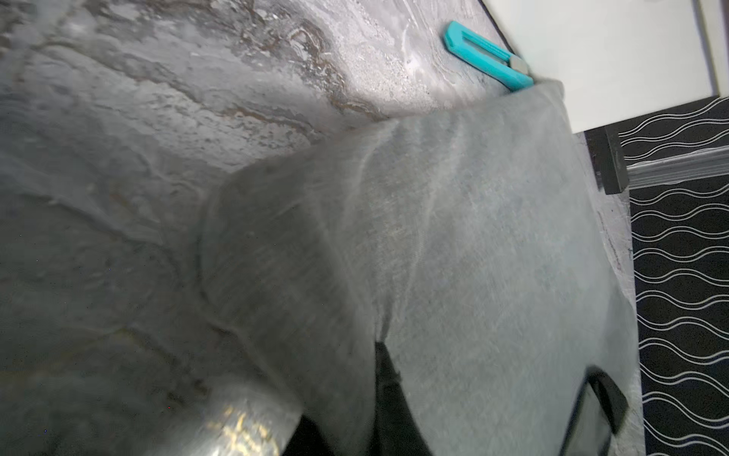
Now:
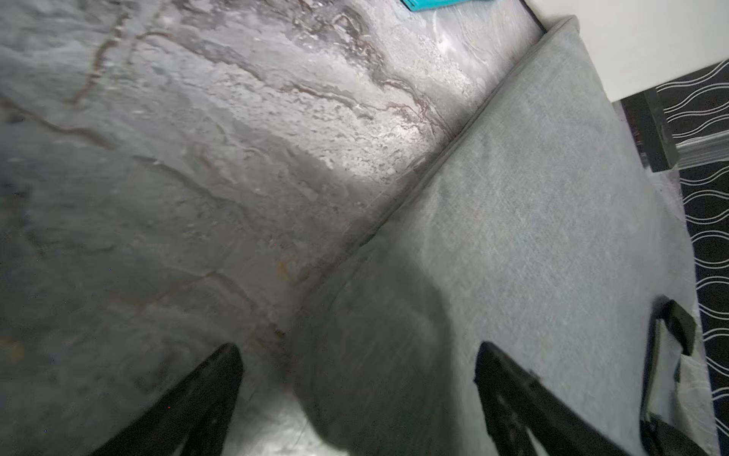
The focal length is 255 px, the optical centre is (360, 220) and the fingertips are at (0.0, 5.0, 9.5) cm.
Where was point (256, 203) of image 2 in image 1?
[182, 244]
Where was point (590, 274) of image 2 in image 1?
[531, 298]
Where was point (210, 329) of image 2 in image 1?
[116, 395]
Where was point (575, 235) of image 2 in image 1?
[523, 252]
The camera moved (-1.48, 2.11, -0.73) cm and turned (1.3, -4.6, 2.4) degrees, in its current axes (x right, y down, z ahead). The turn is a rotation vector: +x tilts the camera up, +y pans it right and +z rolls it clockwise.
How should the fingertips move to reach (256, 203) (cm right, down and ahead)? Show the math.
Same point in image 1: (182, 244)
Lens distortion: small
Without the rotation = (182, 244) rotated by (-1.3, 4.6, -2.4) degrees = (212, 255)
Parallax in y = 255 - 203 = 52 px
Pixels from centre = 255 - 220 = 35 px
Depth = (focal length × move down - pixels from centre × move ahead) / parallax = (255 × 2.11 - 35 × (-0.73)) / 52 = (538.05 - (-25.55)) / 52 = 563.6 / 52 = 10.8 cm
Right of the camera = (x - centre x) × depth / focal length = (256 - 360) × 10.8 / 255 = -4.4 cm
Down from the camera = (y - centre y) × depth / focal length = (203 - 220) × 10.8 / 255 = -0.7 cm
Offset = (right, down, depth) - fingertips = (-4.4, -0.7, 10.8) - (0.0, 5.0, 9.5) = (-4.4, -5.7, 1.3) cm
Between the fingers? no
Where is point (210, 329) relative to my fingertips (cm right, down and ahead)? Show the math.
Same point in image 1: (116, 395)
Lens distortion: small
Without the rotation = (116, 395) rotated by (-1.3, 4.6, -2.4) degrees = (156, 400)
Parallax in y = 400 - 329 = 71 px
Pixels from centre = 400 - 220 = 180 px
Depth = (focal length × move down - pixels from centre × move ahead) / parallax = (255 × 2.11 - 180 × (-0.73)) / 71 = (538.05 - (-131.4)) / 71 = 669.45 / 71 = 9.4 cm
Right of the camera ≈ -5.6 cm
Down from the camera ≈ 3.8 cm
Offset = (right, down, depth) - fingertips = (-5.6, 3.8, 9.4) - (0.0, 5.0, 9.5) = (-5.6, -1.2, -0.1) cm
Between the fingers? no
